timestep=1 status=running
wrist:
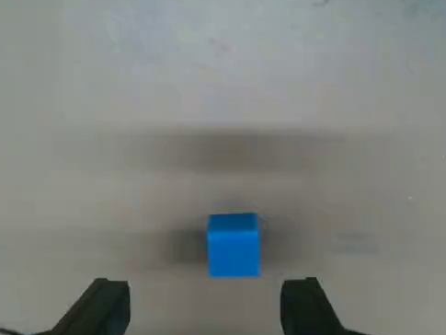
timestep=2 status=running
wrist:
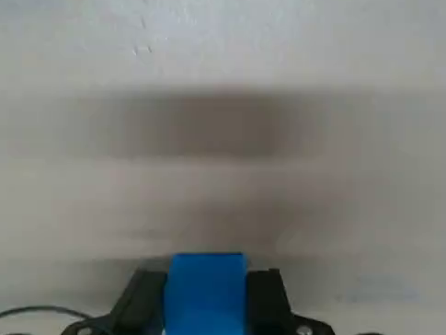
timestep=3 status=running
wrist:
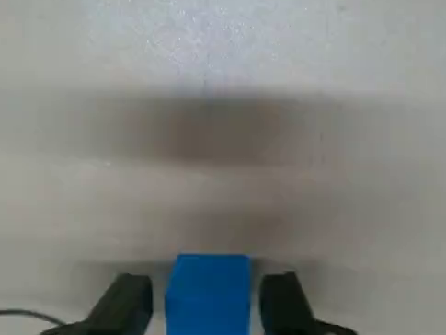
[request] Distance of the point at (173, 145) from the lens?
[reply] ~158 mm.
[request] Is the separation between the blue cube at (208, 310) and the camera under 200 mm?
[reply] Yes.
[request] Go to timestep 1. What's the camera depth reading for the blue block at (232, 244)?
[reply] ~237 mm.
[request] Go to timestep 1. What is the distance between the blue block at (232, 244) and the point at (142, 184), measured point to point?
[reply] ~84 mm.
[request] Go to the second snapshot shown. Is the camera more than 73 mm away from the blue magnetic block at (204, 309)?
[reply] Yes.
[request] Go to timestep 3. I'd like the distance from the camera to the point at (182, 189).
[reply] ~163 mm.
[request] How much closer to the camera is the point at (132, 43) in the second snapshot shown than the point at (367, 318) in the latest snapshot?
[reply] 30 mm.
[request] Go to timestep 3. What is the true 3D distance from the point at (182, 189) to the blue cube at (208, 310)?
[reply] ~53 mm.
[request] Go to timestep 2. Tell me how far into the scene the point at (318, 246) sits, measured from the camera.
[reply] ~171 mm.
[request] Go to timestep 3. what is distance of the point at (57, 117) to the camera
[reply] ~156 mm.
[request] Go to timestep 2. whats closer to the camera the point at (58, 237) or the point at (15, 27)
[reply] The point at (15, 27).
